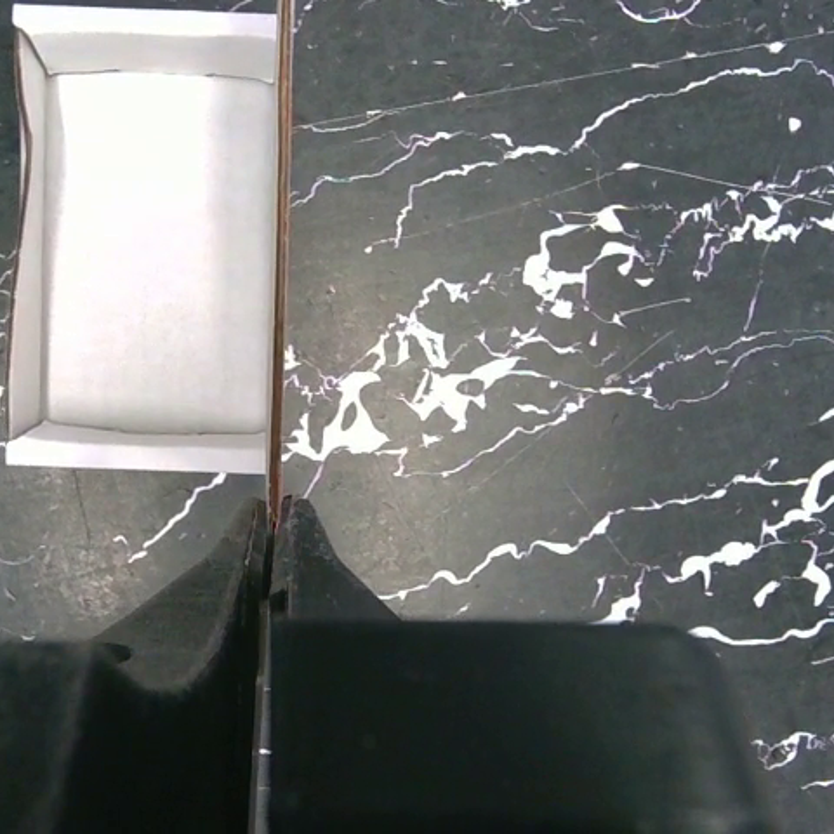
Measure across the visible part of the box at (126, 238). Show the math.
Physical size ≈ 8.5 cm
Edge pixels: (19, 236), (283, 243)
Size in the image = √((283 - 19)² + (243 - 236)²) = 264 px
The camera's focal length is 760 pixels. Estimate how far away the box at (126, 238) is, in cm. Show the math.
Depth = focal length × physical size / size in the image = 760 × 8.5 / 264 = 24.5 cm
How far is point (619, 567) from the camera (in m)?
0.268
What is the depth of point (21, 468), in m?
0.249
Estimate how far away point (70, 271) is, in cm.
24.3
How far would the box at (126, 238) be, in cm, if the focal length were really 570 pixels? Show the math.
Depth = focal length × physical size / size in the image = 570 × 8.5 / 264 = 18.4 cm
